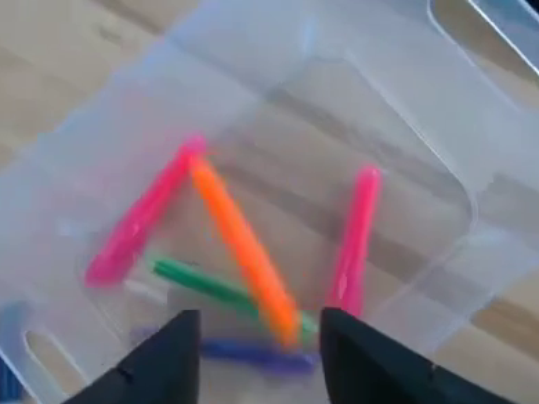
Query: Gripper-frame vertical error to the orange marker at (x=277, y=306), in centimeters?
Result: 4.0 centimeters down
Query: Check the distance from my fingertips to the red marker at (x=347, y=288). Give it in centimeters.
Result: approximately 11.0 centimeters
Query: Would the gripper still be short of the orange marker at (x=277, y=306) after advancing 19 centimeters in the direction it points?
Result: no
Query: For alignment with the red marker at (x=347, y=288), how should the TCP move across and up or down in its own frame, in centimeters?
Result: 4.8 centimeters right / 3.4 centimeters down
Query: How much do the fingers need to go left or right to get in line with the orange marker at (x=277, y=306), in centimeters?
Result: 1.5 centimeters right
